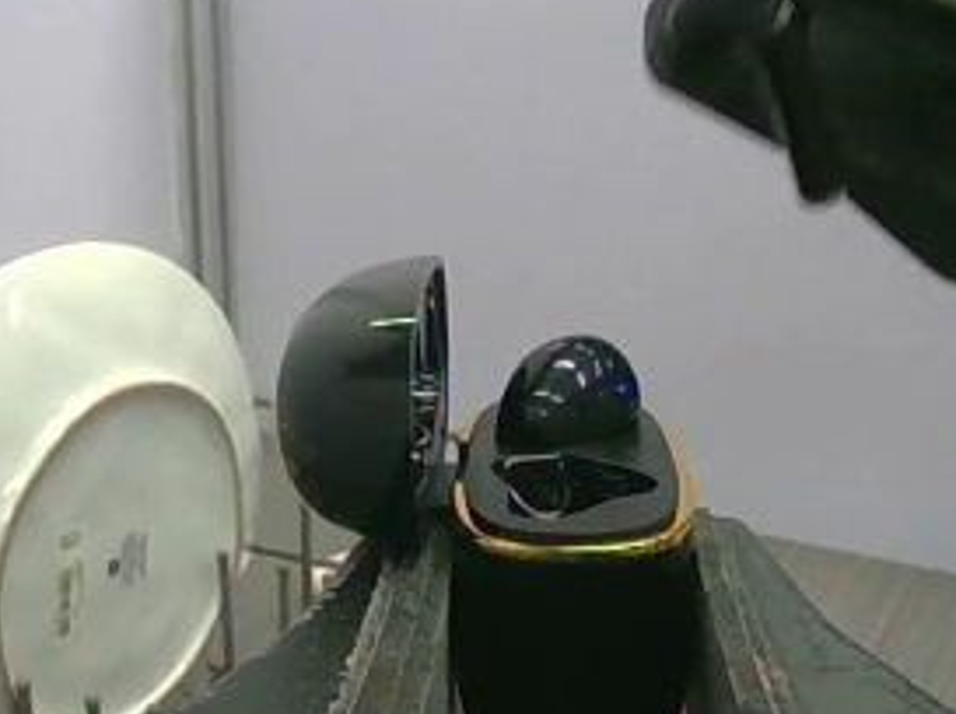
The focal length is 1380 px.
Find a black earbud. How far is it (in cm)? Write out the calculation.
Pixel: (569, 390)
Edge pixels: (569, 337), (569, 446)
Apparent size = 446 - 337 = 109 px
Physical size ≈ 1.1 cm
Depth = focal length · physical size / apparent size = 1380 · 1.1 / 109 = 13.9 cm
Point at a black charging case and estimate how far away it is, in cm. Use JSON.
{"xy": [579, 666], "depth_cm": 13.5}
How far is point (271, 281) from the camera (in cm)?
104.3
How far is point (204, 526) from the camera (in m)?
0.51
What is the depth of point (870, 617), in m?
0.77
